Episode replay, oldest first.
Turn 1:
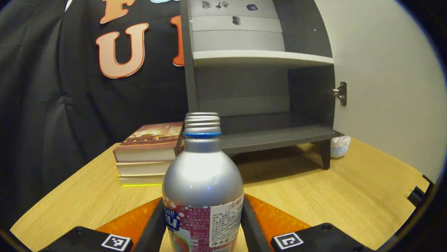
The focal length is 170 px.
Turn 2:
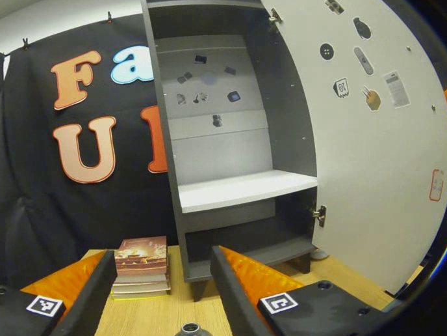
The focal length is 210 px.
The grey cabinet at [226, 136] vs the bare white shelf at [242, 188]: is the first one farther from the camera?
yes

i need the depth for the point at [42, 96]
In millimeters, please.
roughly 689 mm

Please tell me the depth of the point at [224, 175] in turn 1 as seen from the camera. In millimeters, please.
roughly 105 mm

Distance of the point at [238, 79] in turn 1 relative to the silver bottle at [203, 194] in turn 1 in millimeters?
roughly 537 mm

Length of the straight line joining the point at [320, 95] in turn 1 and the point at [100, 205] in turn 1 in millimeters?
roughly 678 mm

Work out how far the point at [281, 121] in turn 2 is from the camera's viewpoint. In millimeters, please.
roughly 662 mm

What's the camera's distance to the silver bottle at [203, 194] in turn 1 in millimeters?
roughly 95 mm

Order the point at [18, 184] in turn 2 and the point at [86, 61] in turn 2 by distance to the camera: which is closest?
the point at [18, 184] in turn 2

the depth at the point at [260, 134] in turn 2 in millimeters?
roughly 757 mm

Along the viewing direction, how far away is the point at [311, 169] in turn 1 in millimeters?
roughly 440 mm

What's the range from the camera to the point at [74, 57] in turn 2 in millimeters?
roughly 725 mm

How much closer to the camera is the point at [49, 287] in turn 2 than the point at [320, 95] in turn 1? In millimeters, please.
353 mm

